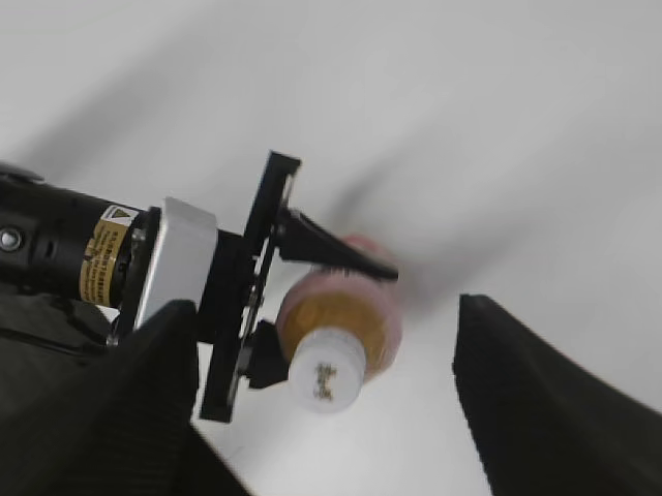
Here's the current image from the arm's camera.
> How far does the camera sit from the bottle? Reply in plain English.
Around 10 inches.
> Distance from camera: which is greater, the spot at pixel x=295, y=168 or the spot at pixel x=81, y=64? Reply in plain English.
Probably the spot at pixel x=81, y=64.
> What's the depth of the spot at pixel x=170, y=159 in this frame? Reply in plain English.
About 19 inches from the camera.
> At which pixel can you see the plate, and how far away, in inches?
The camera can't see the plate from here.
